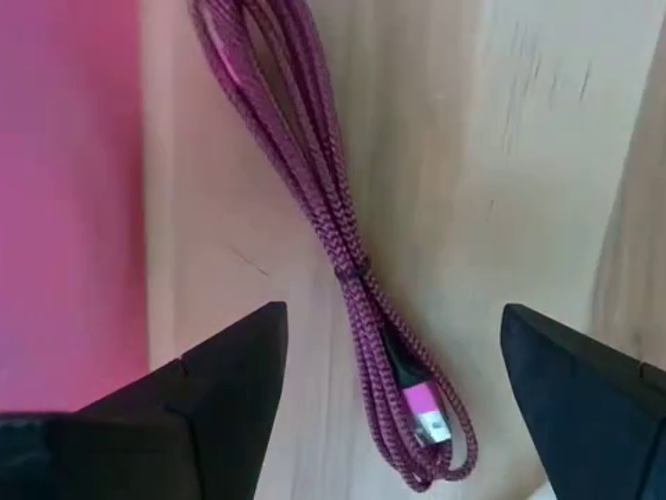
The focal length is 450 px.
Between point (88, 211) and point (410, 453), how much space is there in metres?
0.125

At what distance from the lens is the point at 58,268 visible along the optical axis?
144 mm

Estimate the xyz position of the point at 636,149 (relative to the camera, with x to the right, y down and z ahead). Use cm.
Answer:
(8.6, -2.8, 12.1)

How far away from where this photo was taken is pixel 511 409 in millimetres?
146

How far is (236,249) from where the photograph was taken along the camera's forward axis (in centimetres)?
14.8

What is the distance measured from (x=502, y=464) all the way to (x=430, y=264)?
77 millimetres

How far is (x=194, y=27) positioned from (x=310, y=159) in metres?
0.052

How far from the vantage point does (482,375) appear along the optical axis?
0.475 feet

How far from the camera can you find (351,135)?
0.133 metres

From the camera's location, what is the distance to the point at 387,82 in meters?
0.128

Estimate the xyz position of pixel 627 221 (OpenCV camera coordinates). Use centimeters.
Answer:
(8.6, -0.8, 12.6)

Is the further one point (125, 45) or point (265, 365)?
point (125, 45)

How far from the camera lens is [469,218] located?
13.4 centimetres

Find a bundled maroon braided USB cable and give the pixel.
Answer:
(328, 209)

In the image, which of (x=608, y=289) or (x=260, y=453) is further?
(x=608, y=289)

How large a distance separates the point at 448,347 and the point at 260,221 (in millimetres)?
73

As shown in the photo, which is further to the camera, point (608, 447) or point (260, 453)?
point (260, 453)

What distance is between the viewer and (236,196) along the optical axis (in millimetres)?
144
